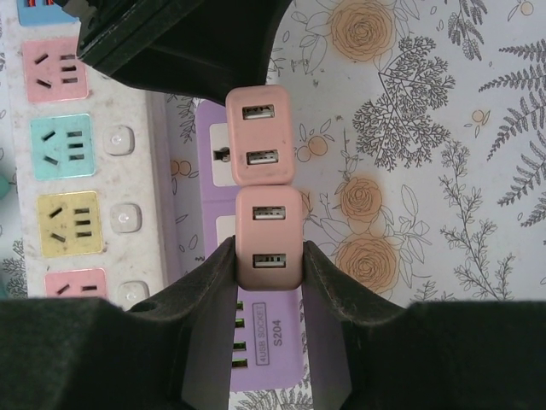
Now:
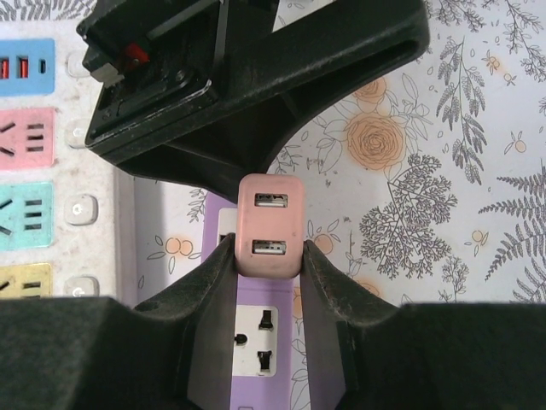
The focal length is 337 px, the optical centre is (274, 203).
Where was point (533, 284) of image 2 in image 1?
[539, 158]
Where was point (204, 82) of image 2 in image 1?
out of view
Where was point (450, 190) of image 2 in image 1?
[447, 71]
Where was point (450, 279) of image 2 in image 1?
[451, 164]
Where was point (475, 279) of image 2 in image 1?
[477, 160]
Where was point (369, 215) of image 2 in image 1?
[362, 110]
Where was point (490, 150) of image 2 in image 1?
[491, 19]
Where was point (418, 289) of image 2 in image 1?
[417, 178]
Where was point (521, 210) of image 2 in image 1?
[527, 81]
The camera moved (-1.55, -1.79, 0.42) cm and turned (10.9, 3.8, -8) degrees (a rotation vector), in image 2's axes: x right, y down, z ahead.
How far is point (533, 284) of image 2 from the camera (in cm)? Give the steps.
Same point in image 1: (539, 158)
Lens distortion: small
With the camera's turn undone = (539, 158) rotated by (-10.9, -3.8, 8) degrees = (504, 257)
Disparity in x = 504 − 533 = -29 px
Pixels from centre = 504 − 274 = 230 px
Depth = (focal length × move right − pixels from centre × move ahead) ÷ disparity = (337 × (-1.55) − 230 × 0.42) ÷ (-29) = (-522.35 − 96.6) ÷ (-29) = -618.95 ÷ (-29) = 21.3 cm
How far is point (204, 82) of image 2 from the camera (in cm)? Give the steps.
Same point in image 1: out of view, so can't triangulate
Depth ≈ 8.7 cm
